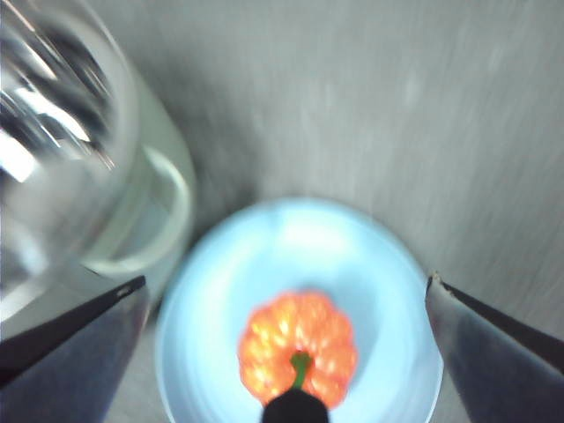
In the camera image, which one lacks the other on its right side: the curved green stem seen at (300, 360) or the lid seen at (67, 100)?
the curved green stem
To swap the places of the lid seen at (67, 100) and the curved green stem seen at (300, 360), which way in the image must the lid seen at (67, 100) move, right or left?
right
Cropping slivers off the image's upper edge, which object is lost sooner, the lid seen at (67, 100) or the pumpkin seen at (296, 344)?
the lid
